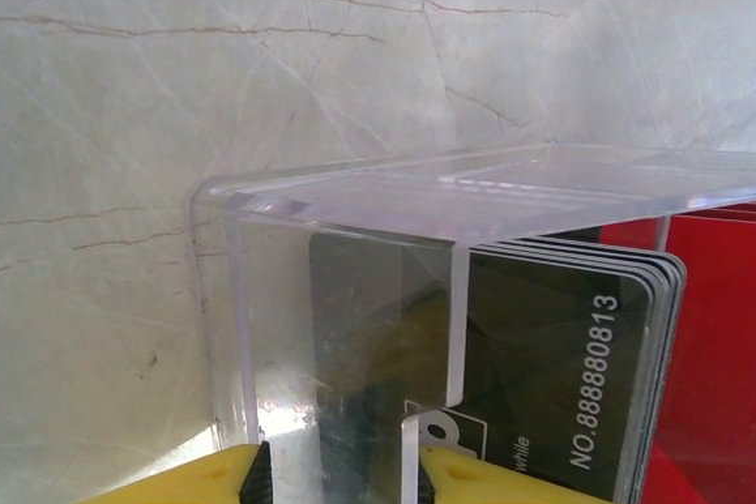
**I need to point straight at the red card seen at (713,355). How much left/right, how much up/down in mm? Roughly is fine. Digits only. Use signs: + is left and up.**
[-63, +23]

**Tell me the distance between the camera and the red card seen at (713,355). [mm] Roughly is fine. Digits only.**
85

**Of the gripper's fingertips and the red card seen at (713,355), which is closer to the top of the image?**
the red card seen at (713,355)

